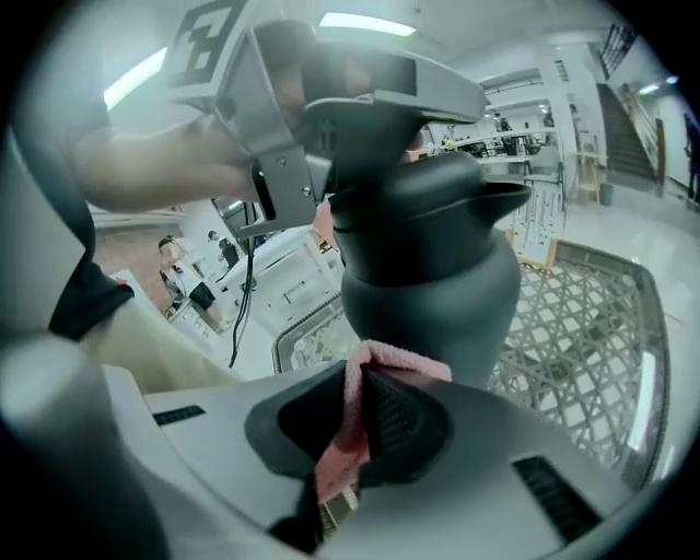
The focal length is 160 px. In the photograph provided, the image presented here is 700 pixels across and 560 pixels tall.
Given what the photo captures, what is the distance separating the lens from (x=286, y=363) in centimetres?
31.5

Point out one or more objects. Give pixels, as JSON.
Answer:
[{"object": "lattice table", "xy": [591, 327]}, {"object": "kettle", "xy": [428, 273]}]
